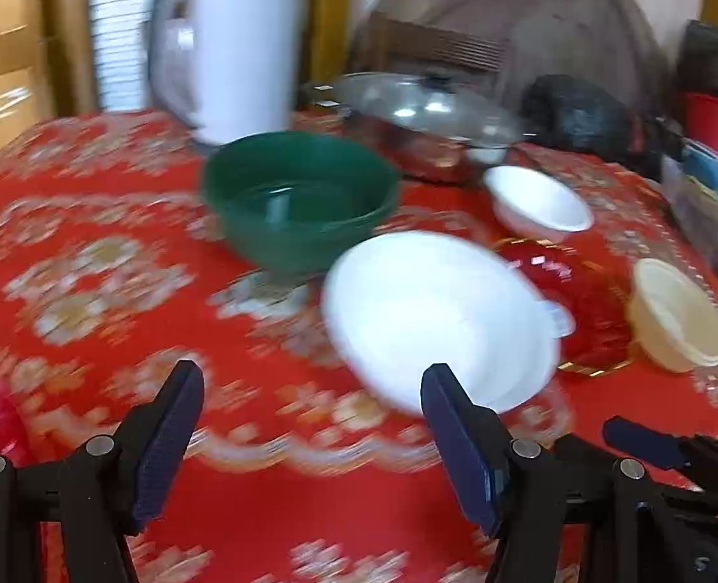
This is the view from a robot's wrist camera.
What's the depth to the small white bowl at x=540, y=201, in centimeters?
Approximately 44.6 centimeters.
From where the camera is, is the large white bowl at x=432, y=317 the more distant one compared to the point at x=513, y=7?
No.
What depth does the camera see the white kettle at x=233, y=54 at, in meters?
Depth: 0.359 meters.
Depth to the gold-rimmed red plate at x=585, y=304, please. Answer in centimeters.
34.1 centimeters.
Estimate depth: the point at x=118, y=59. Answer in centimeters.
Approximately 77.0 centimeters.
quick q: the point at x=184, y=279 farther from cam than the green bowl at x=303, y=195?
No.
